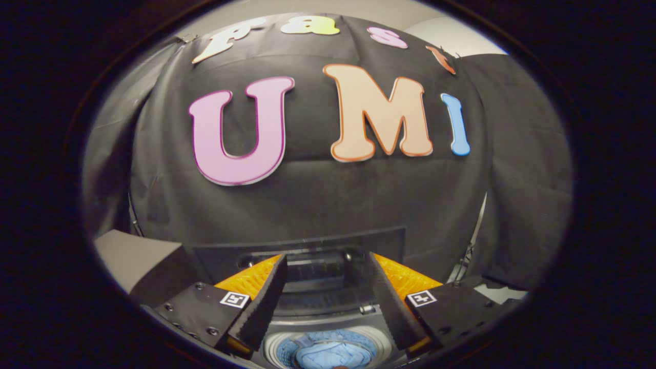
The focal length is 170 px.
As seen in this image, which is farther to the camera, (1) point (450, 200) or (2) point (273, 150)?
(1) point (450, 200)

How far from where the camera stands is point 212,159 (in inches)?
13.44

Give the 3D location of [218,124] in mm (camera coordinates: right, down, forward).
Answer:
(-291, -195, 325)

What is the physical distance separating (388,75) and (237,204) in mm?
602

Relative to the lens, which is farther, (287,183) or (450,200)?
(450,200)

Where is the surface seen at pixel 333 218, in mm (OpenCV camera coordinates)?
(4, 80, 425)

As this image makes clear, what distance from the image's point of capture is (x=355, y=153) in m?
0.397

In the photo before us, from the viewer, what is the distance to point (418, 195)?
45.5cm

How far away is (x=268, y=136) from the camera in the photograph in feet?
1.164

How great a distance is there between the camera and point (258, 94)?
0.322 metres

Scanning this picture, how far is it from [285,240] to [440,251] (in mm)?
583

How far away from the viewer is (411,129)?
0.410 metres

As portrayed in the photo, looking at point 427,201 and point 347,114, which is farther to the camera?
point 427,201

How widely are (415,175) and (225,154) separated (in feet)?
1.692

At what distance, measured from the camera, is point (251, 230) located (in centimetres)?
39.5

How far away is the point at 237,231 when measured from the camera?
15.29 inches

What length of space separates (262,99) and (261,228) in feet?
1.235

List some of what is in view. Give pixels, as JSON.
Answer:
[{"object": "grey box", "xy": [136, 256]}, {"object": "washing machine", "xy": [359, 320]}, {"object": "dark lid", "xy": [312, 246]}]
